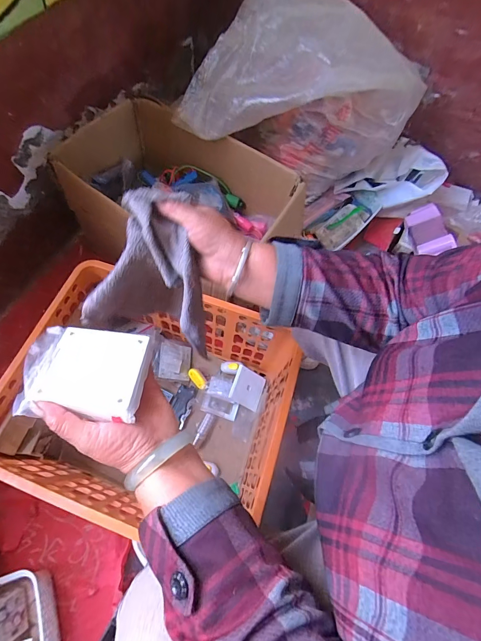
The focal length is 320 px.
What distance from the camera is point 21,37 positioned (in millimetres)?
632

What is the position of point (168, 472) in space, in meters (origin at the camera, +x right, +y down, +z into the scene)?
(-0.066, 0.134, 0.282)

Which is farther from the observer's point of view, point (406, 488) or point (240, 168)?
point (240, 168)

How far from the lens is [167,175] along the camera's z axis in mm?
909

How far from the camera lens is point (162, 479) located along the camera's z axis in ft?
0.904

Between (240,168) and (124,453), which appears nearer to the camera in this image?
(124,453)

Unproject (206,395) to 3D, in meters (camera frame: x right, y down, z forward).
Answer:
(-0.088, 0.182, 0.776)

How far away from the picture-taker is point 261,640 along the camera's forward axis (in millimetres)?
224

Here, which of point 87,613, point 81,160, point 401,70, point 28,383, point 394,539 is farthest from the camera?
point 81,160

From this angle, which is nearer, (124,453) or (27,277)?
(124,453)

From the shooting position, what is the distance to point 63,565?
644mm

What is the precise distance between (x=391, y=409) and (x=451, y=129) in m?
1.141

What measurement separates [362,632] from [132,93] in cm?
129.3

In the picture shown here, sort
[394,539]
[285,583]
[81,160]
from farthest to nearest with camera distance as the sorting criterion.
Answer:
[81,160] > [285,583] > [394,539]

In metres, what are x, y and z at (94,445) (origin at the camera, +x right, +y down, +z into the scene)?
(-0.128, 0.108, 0.270)

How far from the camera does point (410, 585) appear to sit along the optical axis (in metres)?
0.193

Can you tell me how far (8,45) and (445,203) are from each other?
1.246 metres

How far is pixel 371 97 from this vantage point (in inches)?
27.15

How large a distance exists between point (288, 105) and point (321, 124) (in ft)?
0.427

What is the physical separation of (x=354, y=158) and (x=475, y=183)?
0.521 metres

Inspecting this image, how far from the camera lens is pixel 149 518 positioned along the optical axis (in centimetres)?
25.9

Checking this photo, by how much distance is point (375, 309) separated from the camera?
35.7cm

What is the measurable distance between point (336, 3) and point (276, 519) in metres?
1.140
